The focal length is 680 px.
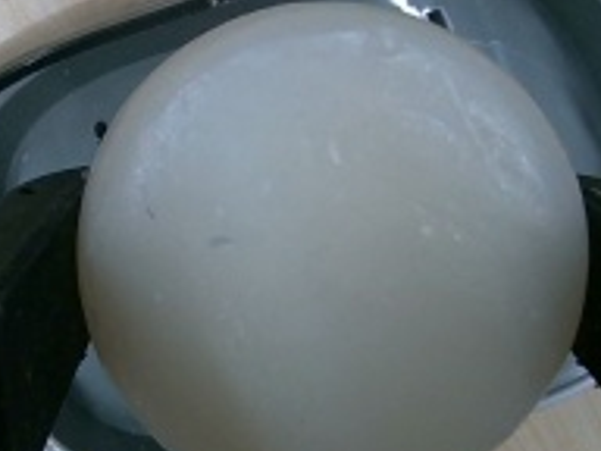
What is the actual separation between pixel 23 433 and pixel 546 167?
6.5cm

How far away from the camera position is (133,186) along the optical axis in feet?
0.254

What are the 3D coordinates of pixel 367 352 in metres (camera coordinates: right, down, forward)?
(0.008, 0.014, 0.080)

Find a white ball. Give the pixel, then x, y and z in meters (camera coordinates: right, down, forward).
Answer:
(336,252), at (0.004, 0.003, 0.077)

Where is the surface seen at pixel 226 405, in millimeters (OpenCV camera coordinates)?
(-9, 21, 81)

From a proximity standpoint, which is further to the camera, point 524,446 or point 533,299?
point 524,446

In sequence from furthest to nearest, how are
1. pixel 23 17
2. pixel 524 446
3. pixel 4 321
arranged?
pixel 524 446 > pixel 23 17 > pixel 4 321

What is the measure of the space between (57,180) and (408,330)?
0.162ft

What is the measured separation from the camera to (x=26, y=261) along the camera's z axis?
7.1cm

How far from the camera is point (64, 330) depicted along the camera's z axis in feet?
0.266

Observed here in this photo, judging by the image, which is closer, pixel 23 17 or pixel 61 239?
pixel 61 239

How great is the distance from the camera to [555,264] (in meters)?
0.083

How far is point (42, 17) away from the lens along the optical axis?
0.143 m

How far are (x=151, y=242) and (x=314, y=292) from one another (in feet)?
0.064

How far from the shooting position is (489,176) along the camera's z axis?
7.8 centimetres

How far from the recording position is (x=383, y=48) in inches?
3.01

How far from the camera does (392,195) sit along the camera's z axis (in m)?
0.076

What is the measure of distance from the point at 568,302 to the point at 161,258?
4.9 centimetres
